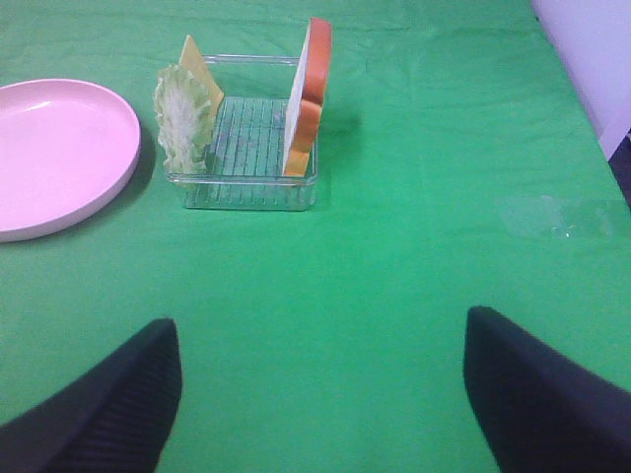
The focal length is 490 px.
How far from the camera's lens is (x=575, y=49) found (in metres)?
0.636

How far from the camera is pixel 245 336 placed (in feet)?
1.238

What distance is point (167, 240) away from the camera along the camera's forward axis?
17.06 inches

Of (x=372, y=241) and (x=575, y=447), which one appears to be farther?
(x=372, y=241)

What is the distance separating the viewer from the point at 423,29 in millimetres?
682

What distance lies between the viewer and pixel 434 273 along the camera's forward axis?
422 millimetres

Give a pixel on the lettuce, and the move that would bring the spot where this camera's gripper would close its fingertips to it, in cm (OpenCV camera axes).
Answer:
[185, 122], offset (-12.0, -11.9, 33.6)

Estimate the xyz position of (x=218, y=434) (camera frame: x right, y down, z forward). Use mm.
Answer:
(-65, 145, 332)

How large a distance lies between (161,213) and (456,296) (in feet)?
0.891

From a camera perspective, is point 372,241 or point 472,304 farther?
point 372,241

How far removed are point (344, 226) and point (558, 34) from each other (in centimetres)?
45.7

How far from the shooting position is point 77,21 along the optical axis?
0.661 metres

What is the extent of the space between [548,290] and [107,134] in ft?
1.453

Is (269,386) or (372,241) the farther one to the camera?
(372,241)

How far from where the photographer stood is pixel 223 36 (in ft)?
2.135

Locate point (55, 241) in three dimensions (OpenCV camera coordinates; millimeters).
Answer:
(-224, 21, 428)

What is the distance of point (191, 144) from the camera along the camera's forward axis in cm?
46.5

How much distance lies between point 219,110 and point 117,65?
154 millimetres
